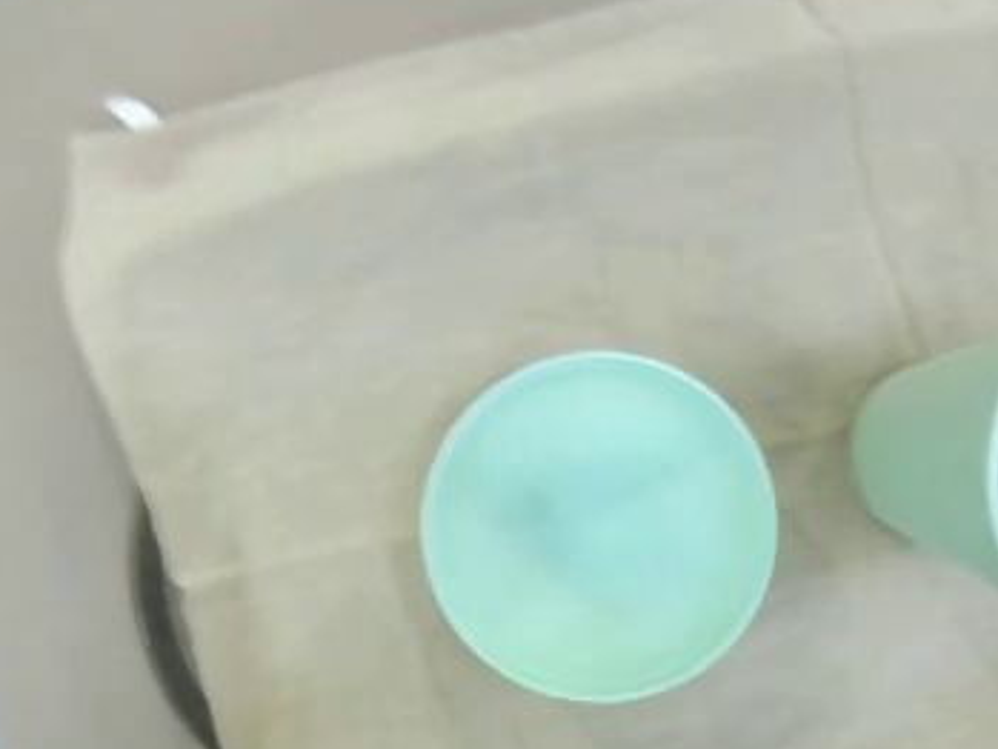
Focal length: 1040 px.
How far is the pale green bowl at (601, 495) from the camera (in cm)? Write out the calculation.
Actual size ≈ 12.9 cm
Edge pixels: (421, 527), (776, 527)
Size in pixels = 776 - 421 = 355 px
Depth = focal length * actual size / size in pixels = 1040 * 12.9 / 355 = 37.8 cm
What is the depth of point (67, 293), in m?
0.375
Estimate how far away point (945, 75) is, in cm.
40.1
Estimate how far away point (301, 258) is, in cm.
37.9
